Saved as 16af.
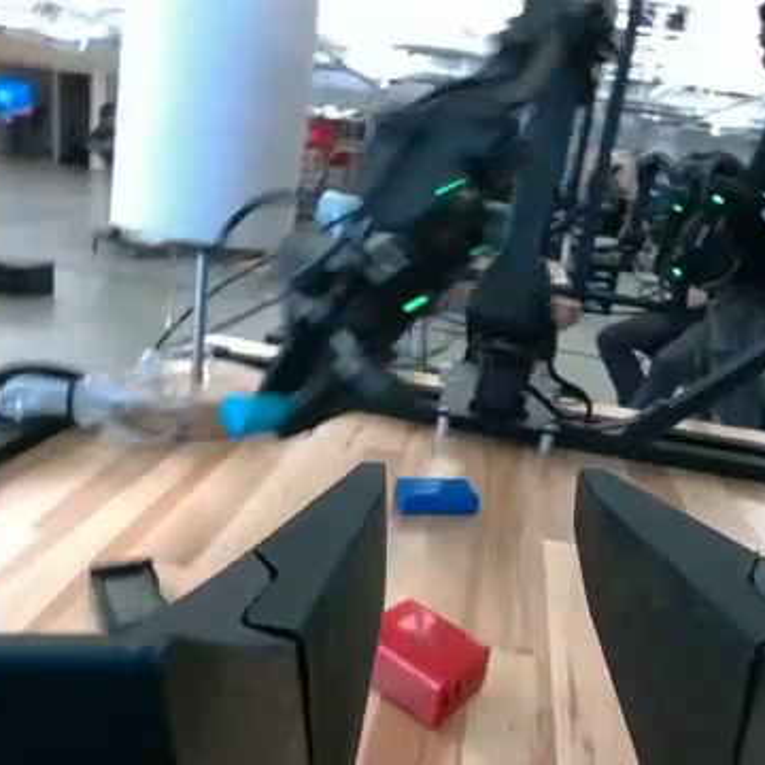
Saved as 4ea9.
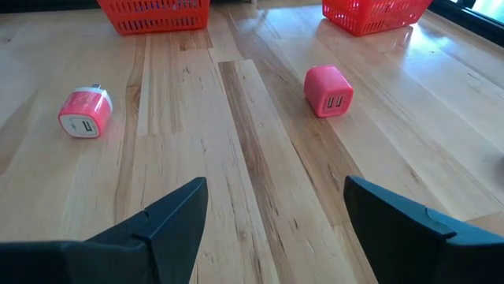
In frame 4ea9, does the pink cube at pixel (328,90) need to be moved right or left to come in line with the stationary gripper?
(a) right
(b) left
b

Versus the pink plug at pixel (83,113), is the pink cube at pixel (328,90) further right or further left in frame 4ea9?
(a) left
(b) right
b

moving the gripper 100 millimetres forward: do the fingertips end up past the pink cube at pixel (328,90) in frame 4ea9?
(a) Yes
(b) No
b

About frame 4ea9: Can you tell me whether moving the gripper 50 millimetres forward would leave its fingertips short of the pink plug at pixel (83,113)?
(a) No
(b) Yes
b

